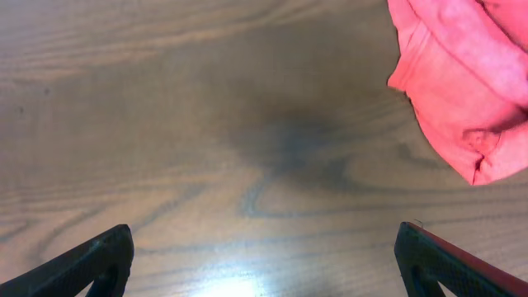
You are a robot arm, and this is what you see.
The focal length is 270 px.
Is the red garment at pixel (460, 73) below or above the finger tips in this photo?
above

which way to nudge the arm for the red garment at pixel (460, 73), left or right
right

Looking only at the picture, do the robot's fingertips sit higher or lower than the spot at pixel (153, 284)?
higher

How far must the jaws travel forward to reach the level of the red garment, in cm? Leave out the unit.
22.4

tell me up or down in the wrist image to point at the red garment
up

